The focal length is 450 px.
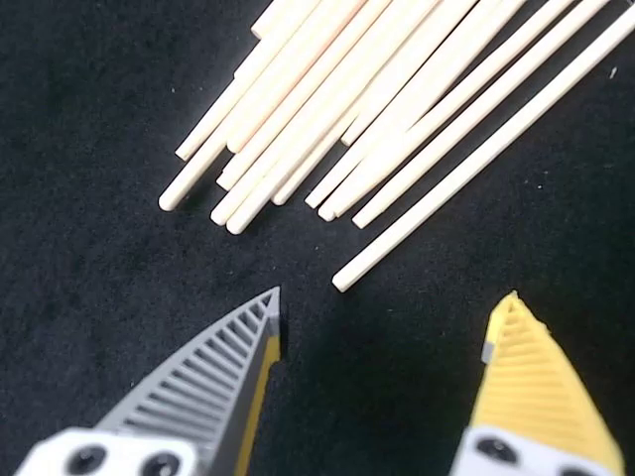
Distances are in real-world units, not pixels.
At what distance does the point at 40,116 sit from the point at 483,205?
0.558ft

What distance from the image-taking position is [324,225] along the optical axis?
151 mm

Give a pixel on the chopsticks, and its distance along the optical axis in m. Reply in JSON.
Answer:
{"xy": [377, 119], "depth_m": 0.148}

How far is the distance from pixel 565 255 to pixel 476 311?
3.1cm

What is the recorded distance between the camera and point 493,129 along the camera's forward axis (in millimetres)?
145

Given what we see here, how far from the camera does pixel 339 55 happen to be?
0.499ft

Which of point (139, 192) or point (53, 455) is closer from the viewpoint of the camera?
point (53, 455)

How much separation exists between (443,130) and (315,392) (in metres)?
0.09

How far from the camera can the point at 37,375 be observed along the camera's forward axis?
16.2cm

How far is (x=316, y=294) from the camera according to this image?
0.485 ft

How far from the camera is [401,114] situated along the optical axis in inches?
5.78

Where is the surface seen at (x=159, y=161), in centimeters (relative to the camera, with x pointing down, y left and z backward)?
(-2.6, 5.4, -16.7)

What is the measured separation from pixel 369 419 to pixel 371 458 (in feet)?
0.04

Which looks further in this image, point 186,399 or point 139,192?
point 139,192

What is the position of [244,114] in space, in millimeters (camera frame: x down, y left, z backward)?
(-40, 21, -155)

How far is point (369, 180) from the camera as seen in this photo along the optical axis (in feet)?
0.47

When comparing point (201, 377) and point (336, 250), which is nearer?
point (201, 377)

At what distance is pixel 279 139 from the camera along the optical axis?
0.15 metres
